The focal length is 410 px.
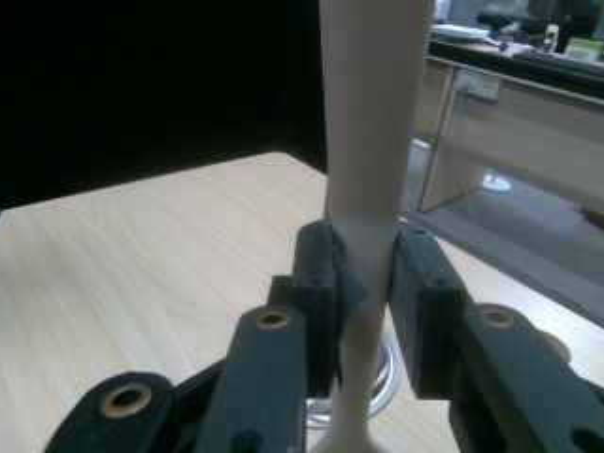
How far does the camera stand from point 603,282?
179.5cm

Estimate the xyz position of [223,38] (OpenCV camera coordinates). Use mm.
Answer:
(-226, -547, 1204)

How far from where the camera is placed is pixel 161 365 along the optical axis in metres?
0.348

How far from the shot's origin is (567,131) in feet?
5.078

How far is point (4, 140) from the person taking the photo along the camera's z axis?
3.128 feet

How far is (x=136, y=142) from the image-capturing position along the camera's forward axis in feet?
3.777

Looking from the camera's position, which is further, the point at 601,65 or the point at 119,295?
the point at 601,65

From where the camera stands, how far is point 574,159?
1.563 meters

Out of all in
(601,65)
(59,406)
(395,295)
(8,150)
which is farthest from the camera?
(601,65)

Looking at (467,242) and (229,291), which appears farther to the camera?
(467,242)

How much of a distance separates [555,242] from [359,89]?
2.385 m

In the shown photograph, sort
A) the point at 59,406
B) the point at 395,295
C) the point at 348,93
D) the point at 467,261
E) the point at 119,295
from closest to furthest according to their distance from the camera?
the point at 348,93, the point at 395,295, the point at 59,406, the point at 119,295, the point at 467,261

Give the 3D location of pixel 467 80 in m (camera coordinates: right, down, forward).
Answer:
(0.723, -0.640, 1.751)

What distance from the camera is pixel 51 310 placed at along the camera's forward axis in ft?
1.286

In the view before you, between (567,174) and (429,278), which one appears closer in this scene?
(429,278)

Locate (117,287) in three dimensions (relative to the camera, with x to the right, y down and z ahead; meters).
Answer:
(-0.184, 0.062, 0.422)

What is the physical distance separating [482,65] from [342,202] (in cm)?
166.3

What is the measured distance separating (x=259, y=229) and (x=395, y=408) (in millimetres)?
280

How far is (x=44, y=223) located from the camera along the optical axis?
1.657 feet

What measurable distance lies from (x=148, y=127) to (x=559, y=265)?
1865 millimetres

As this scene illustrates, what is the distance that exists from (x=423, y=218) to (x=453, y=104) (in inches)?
23.72

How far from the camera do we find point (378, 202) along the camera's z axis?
8.4 cm

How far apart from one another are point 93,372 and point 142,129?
935 mm
